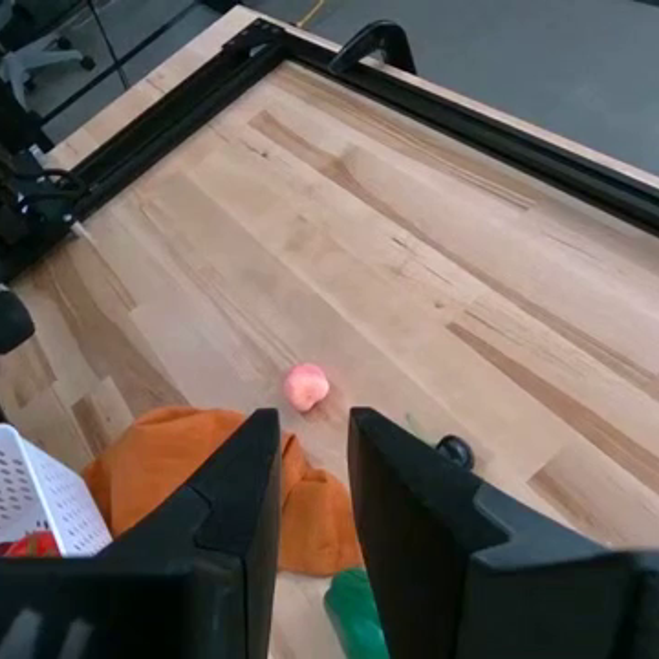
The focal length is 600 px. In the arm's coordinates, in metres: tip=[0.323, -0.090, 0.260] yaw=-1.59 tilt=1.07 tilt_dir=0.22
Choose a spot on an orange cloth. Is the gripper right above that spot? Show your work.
Orange cloth: at (172, 438)
Where the gripper would land: below the image
Gap right in the image ~ -0.177 m
Gap up in the image ~ 0.143 m
Image right, in the arm's axes = (cos(yaw), sin(yaw)) = (cos(-1.59), sin(-1.59)) = (-0.019, -1.000)
Image up, in the arm's axes = (-sin(yaw), cos(yaw)) = (1.000, -0.019)
Move = gap right * image right + gap up * image up = -0.177 * (-0.019, -1.000) + 0.143 * (1.000, -0.019) = (0.146, 0.174) m
Goal = tip + move = (0.323, -0.090) + (0.146, 0.174) = (0.469, 0.084) m
Length of the move = sqrt(0.146**2 + 0.174**2) = 0.227 m
Lined up (within 0.02 m)? 0.227 >= 0.02, so no
